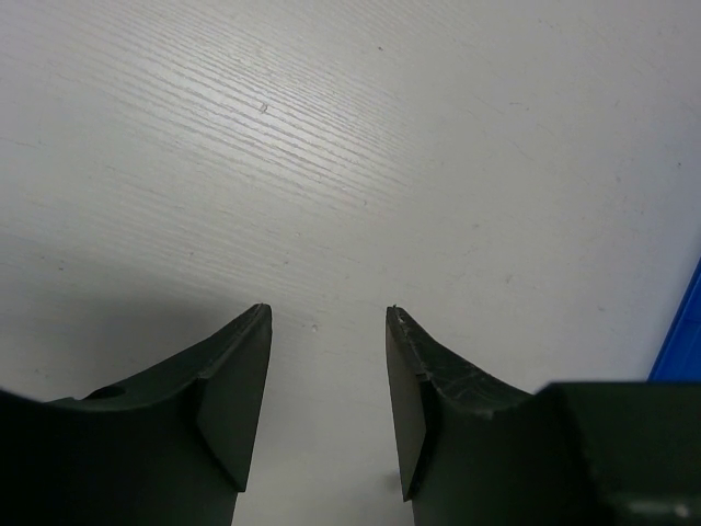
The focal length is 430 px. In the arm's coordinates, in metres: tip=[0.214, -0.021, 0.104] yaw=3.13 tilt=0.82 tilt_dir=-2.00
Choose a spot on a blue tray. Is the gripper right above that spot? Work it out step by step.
Blue tray: pixel (687, 330)
Going straight down, the gripper lands at: (264, 272)
Error right in the picture ≈ 0.367 m
Error up in the picture ≈ -0.073 m
Picture right, in the arm's axes = (cos(yaw), sin(yaw)) = (cos(3.13), sin(3.13)) = (-1.000, 0.012)
Picture up, in the arm's axes = (-sin(yaw), cos(yaw)) = (-0.012, -1.000)
Move = error right × picture right + error up × picture up = 0.367 × (-1.000, 0.012) + (-0.073) × (-0.012, -1.000) = (-0.366, 0.077) m
Goal = tip + move = (0.214, -0.021) + (-0.366, 0.077) = (-0.152, 0.056) m
Length of the move = √((-0.366)² + 0.077²) = 0.374 m
Lined up (within 0.02 m)? 0.374 ≥ 0.02, so no
